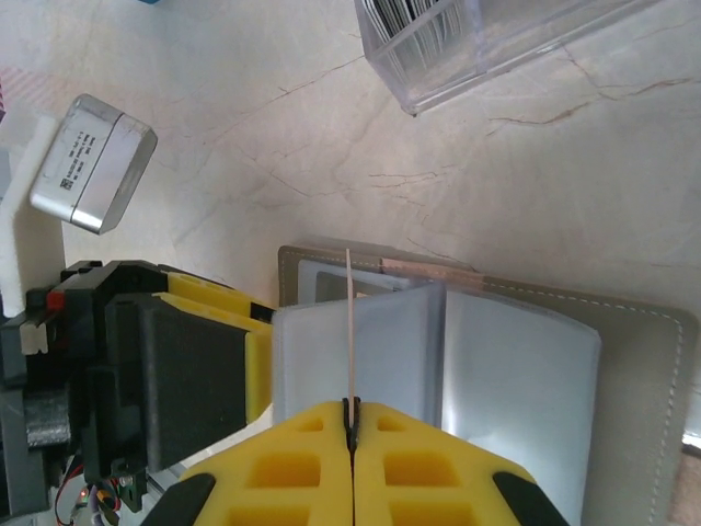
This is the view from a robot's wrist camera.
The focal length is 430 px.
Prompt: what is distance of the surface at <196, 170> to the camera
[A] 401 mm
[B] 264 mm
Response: [B] 264 mm

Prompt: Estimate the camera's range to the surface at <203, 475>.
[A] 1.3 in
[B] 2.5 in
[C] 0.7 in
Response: [B] 2.5 in

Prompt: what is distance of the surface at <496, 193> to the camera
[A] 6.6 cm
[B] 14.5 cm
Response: [B] 14.5 cm

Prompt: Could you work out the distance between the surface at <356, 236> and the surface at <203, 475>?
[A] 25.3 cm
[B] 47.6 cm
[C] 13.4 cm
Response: [C] 13.4 cm

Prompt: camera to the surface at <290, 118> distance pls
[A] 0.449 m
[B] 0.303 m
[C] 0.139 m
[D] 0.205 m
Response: [D] 0.205 m

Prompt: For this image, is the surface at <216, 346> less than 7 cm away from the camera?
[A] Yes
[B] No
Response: [B] No

